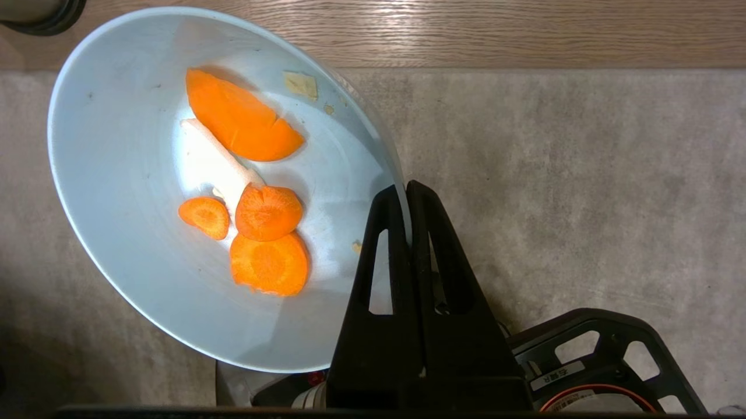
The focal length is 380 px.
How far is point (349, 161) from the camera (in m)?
0.14
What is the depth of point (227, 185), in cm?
14.6
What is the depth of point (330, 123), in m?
0.13
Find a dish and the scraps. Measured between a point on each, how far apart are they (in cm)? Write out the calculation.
Dish: pixel (146, 146), depth ≈ 13.9 cm
Scraps: pixel (257, 203), depth ≈ 14.0 cm
Gap across the image ≈ 4.6 cm
Depth gap = 14.0 − 13.9 = 0.1 cm
Straight-line distance = √(gap across the image² + depth gap²) = √(4.6² + 0.1²) = 4.6 cm
